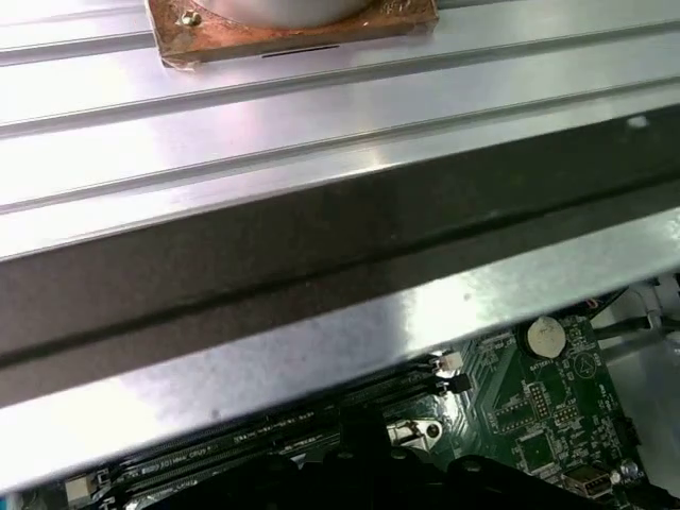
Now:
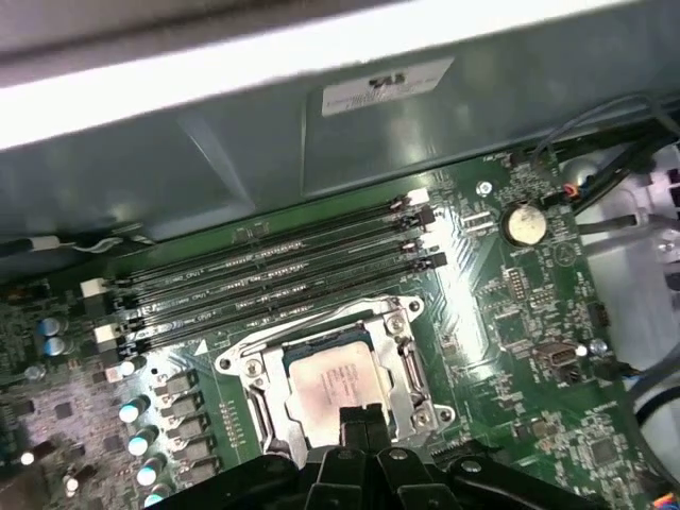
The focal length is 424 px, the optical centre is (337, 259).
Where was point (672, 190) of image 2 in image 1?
[679, 293]
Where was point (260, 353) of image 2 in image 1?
hidden
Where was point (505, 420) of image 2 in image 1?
out of view
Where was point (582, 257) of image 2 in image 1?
[603, 368]
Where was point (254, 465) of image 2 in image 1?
on the gripper
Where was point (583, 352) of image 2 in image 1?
[617, 478]
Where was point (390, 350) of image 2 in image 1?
hidden
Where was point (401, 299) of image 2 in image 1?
[418, 423]
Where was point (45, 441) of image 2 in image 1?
out of view
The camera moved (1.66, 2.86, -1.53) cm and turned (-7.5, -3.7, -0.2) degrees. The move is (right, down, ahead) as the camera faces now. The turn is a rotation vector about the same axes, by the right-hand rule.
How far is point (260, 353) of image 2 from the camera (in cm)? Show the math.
Same point in image 1: hidden, so can't triangulate
Estimated depth ≈ 19.5 cm
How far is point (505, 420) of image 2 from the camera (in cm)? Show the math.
Same point in image 1: out of view, so can't triangulate
Estimated depth ≈ 21.0 cm
